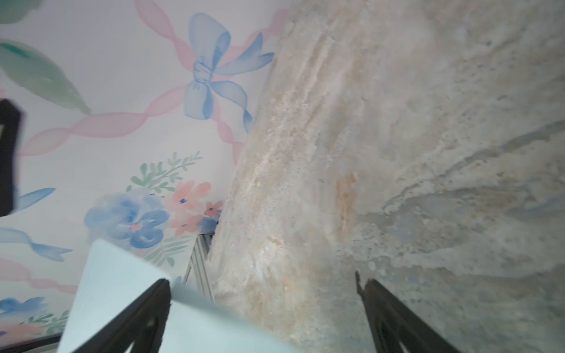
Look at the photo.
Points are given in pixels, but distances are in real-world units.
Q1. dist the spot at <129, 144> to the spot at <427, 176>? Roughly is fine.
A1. I'd say 38 centimeters.

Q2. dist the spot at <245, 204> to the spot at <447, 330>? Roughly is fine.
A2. I'd say 25 centimeters.

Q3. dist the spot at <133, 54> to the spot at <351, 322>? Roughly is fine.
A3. I'd say 38 centimeters.

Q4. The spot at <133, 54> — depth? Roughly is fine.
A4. I'd estimate 27 centimeters.

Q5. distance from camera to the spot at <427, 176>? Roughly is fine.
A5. 13 centimeters, roughly.

